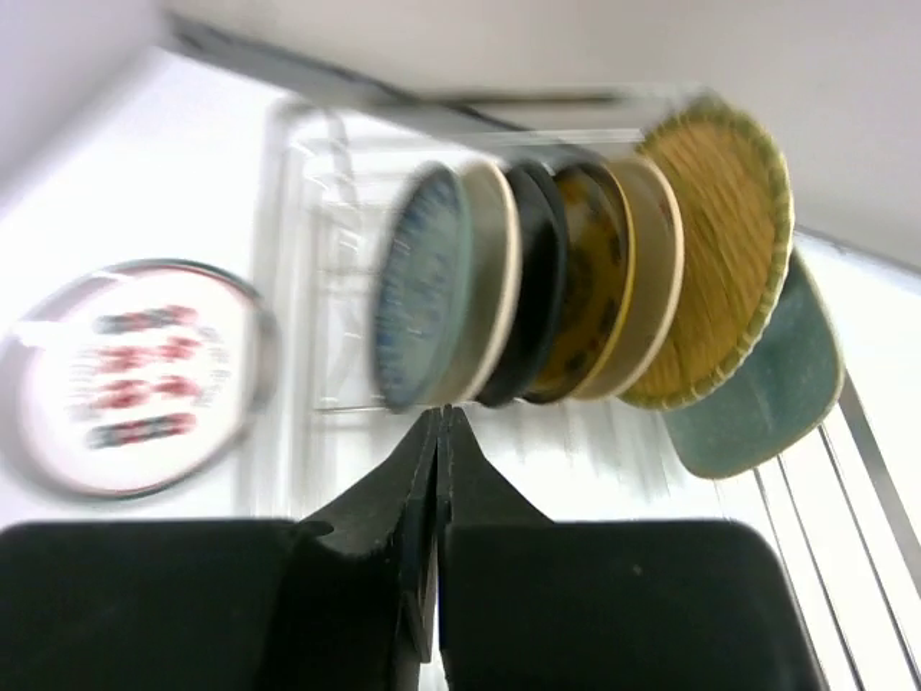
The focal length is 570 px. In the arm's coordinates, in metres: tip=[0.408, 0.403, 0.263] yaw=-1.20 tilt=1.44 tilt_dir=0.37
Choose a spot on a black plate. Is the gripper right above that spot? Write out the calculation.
Black plate: at (534, 288)
Where the gripper would land: (450, 584)
Offset right in the picture ≈ 0.041 m
Offset up in the picture ≈ 0.112 m
Picture right, in the arm's axes = (cos(yaw), sin(yaw)) = (cos(-1.20), sin(-1.20)) = (0.362, -0.932)
Picture up, in the arm's axes = (-sin(yaw), cos(yaw)) = (0.932, 0.362)
Move = offset right × picture right + offset up × picture up = 0.041 × (0.362, -0.932) + 0.112 × (0.932, 0.362) = (0.119, 0.002) m
New position = tip + move = (0.408, 0.403) + (0.119, 0.002) = (0.527, 0.405) m
Length of the move = √(0.119² + 0.002²) = 0.119 m
Lined up (within 0.02 m)? 0.119 ≥ 0.02, so no
